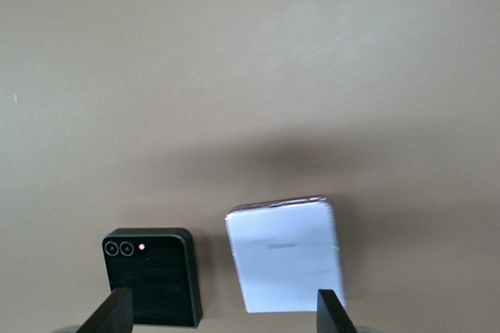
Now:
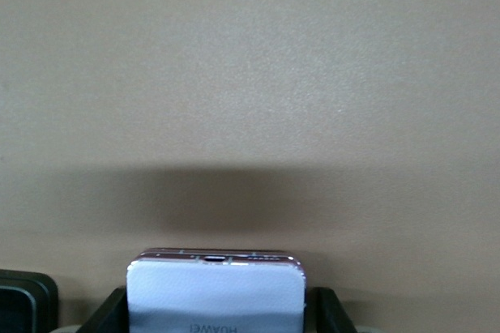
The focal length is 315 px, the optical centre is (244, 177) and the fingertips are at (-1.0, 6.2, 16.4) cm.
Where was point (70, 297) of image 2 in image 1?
[199, 238]
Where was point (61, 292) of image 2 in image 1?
[193, 236]
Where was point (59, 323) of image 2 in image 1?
[195, 254]
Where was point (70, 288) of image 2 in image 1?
[198, 234]
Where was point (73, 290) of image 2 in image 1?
[200, 235]
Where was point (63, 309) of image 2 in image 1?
[196, 246]
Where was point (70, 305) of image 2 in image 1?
[200, 243]
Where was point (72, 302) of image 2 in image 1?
[201, 241]
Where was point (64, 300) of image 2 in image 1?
[196, 241]
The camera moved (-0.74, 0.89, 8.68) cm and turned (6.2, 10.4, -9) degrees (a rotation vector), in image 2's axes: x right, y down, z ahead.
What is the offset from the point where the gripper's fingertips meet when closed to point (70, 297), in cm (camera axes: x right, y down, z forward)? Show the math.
Same point in image 1: (199, 238)
Lens distortion: small
With the camera's turn undone = (199, 238) rotated by (-6.2, -10.4, 9) degrees = (124, 265)
Parallax in x = 124 - 70 = 54 px
Pixels from centre = 124 - 244 = -120 px
Depth = (focal length · move right - pixels from centre · move ahead) / parallax = (315 · (-0.74) - (-120) · 8.68) / 54 = (-233.1 - (-1041.6)) / 54 = 808.5 / 54 = 15.0 cm
Right of the camera ≈ -8.5 cm
Down from the camera ≈ 5.7 cm
From the fingertips = (right, down, depth) - fingertips = (-8.5, 5.7, 15.0) - (-1.0, 6.2, 16.4) = (-7.5, -0.5, -1.4) cm
Is that point where the fingertips would close? no
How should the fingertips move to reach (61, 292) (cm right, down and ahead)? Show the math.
Same point in image 1: (193, 236)
Lens distortion: small
With the camera's turn undone = (193, 236) rotated by (-6.2, -10.4, 9) degrees = (118, 262)
Parallax in x = 118 - 61 = 57 px
Pixels from centre = 118 - 244 = -126 px
Depth = (focal length · move right - pixels from centre · move ahead) / parallax = (315 · (-0.74) - (-126) · 8.68) / 57 = (-233.1 - (-1093.68)) / 57 = 860.58 / 57 = 15.1 cm
Right of the camera ≈ -9.0 cm
Down from the camera ≈ 5.5 cm
From the fingertips = (right, down, depth) - fingertips = (-9.0, 5.5, 15.1) - (-1.0, 6.2, 16.4) = (-8.0, -0.7, -1.3) cm
Is that point where the fingertips would close? no
